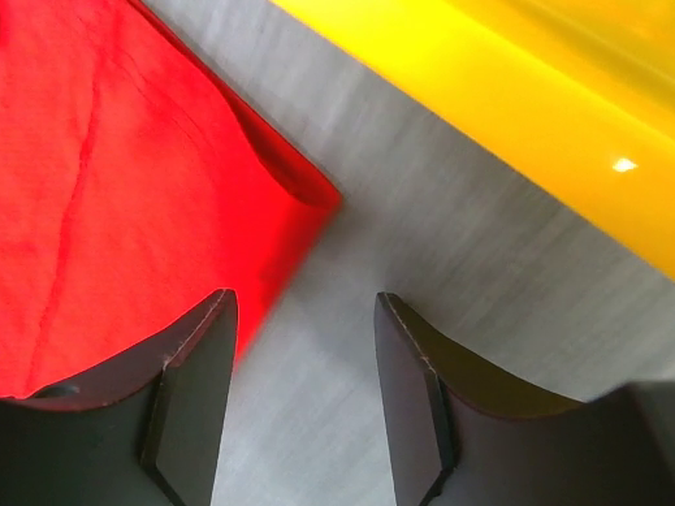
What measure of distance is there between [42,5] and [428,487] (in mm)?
244

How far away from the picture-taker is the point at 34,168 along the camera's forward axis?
0.251 m

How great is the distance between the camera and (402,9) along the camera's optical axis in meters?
0.066

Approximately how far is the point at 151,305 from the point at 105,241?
3.8 centimetres

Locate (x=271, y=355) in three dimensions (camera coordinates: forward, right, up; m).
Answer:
(0.187, -0.025, -0.038)

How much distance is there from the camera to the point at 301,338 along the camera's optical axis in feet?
0.578

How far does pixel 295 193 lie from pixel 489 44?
10.3 cm

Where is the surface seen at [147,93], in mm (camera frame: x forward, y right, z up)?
(188, -72, 61)

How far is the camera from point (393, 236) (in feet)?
0.480

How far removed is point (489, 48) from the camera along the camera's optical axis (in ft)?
0.201

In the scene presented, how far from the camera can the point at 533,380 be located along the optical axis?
134 millimetres

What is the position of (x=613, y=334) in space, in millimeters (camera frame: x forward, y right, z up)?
(120, 64, -19)

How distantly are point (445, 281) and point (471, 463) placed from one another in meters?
0.080

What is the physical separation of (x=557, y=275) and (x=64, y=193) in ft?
0.723

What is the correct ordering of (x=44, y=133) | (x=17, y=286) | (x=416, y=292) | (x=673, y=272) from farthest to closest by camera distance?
(x=17, y=286)
(x=44, y=133)
(x=416, y=292)
(x=673, y=272)

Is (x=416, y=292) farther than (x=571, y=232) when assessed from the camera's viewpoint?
Yes

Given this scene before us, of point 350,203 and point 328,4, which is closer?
point 328,4

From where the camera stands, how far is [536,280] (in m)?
0.127

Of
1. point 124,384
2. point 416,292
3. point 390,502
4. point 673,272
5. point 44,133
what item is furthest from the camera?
point 44,133

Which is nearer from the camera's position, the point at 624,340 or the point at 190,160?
the point at 624,340

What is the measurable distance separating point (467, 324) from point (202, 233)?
0.104m

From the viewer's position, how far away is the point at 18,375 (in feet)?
1.084

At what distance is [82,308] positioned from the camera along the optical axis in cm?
25.8
